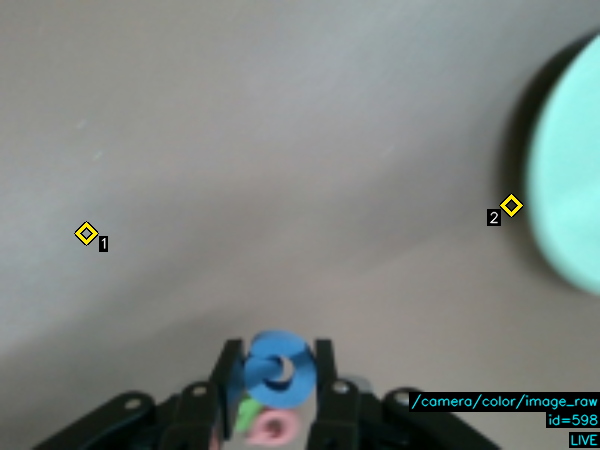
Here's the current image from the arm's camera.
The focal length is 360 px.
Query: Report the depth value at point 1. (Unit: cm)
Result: Looking through the camera, point 1 is about 23.3 cm away.
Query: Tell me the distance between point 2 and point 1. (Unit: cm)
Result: A string stretched from point 2 to point 1 would measure 29.4 cm.
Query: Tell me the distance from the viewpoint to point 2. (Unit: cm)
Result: The range from the camera to point 2 is 26.3 cm.
